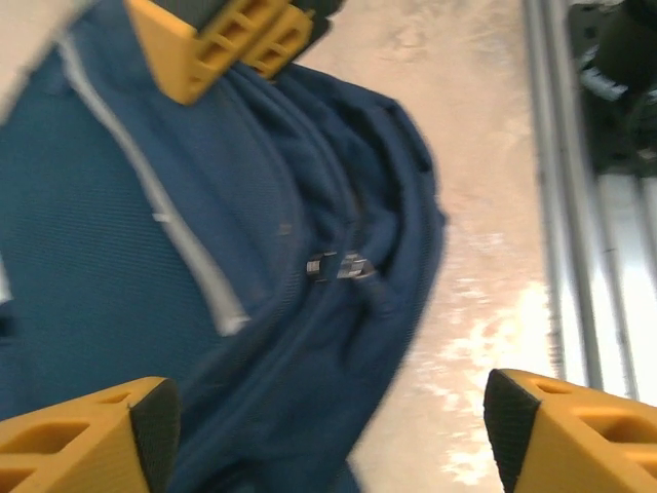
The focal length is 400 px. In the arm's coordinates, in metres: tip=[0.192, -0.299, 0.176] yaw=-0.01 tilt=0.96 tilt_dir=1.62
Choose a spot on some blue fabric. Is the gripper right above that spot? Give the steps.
Blue fabric: pixel (304, 166)
Where the gripper would land: (354, 434)
Offset right in the picture ≈ -0.015 m
Offset up in the picture ≈ 0.100 m
Picture right, in the arm's axes = (cos(yaw), sin(yaw)) = (cos(-0.01), sin(-0.01)) = (1.000, -0.010)
Picture up, in the arm's axes = (-sin(yaw), cos(yaw)) = (0.010, 1.000)
Move = offset right · picture right + offset up · picture up = -0.015 · (1.000, -0.010) + 0.100 · (0.010, 1.000) = (-0.014, 0.100) m
Goal = tip + move = (0.192, -0.299) + (-0.014, 0.100) = (0.178, -0.199) m
Length of the move = √((-0.014)² + 0.100²) = 0.101 m
Lined up (within 0.02 m)? 0.101 ≥ 0.02, so no
